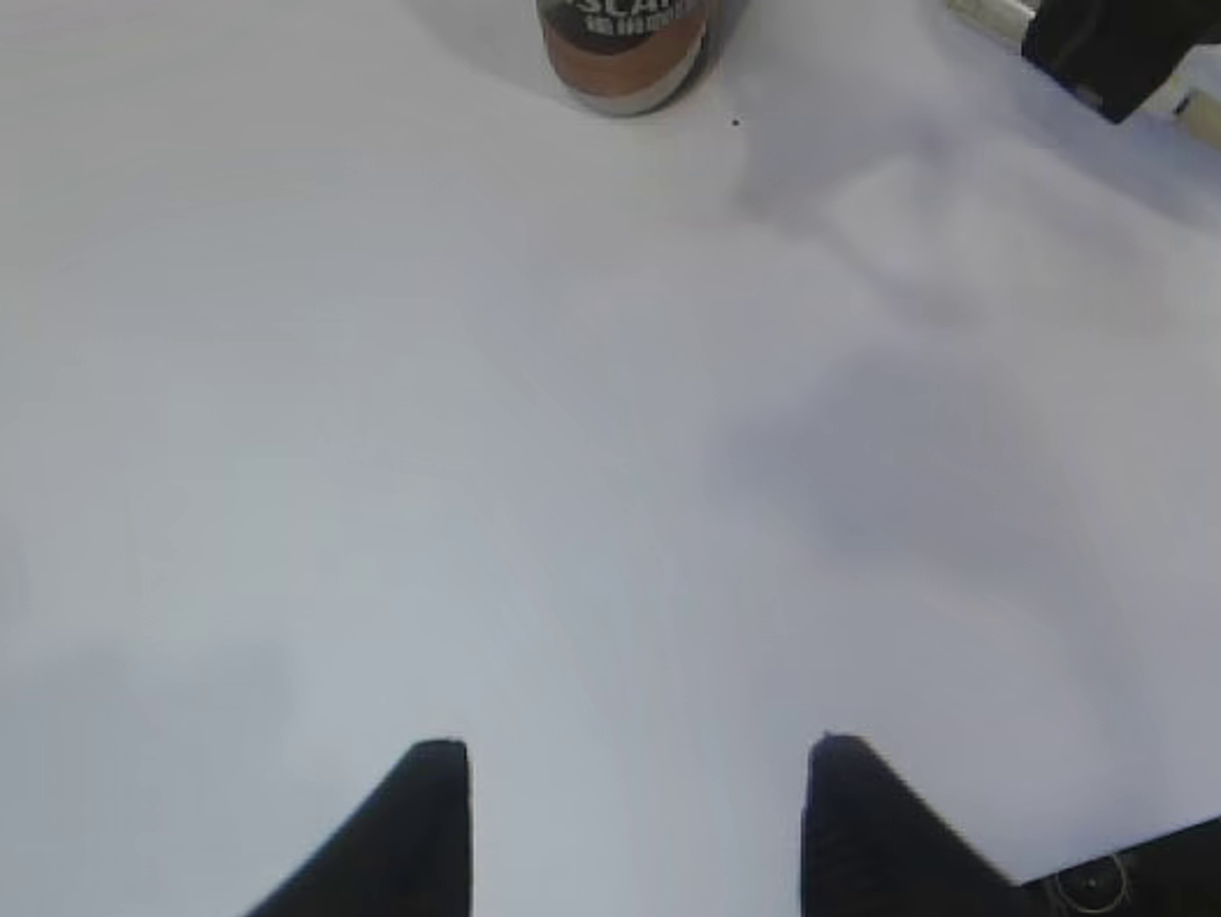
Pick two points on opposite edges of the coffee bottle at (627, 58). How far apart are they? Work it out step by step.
Real size ≈ 4.7 cm
Edge pixels: (551, 58), (699, 58)
Size in the image = 699 - 551 = 148 px
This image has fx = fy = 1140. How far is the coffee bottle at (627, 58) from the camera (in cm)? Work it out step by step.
Depth = focal length × real size / size in the image = 1140 × 4.7 / 148 = 36.2 cm
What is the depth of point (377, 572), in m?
0.35
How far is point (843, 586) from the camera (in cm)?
34.5
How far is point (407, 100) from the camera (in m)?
0.39
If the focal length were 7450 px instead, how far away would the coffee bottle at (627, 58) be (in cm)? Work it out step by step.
Depth = focal length × real size / size in the image = 7450 × 4.7 / 148 = 236.6 cm
